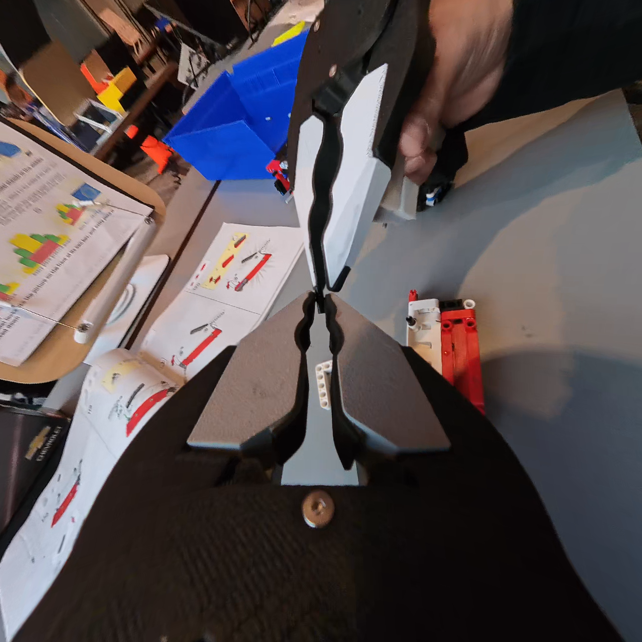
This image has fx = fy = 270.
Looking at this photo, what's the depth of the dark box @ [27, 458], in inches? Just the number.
14.2
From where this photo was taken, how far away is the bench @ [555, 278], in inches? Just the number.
7.7
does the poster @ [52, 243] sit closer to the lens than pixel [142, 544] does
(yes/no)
no
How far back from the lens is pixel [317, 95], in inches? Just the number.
6.0
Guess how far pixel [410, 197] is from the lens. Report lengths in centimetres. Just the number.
15.9
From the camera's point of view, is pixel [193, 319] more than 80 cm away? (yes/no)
no
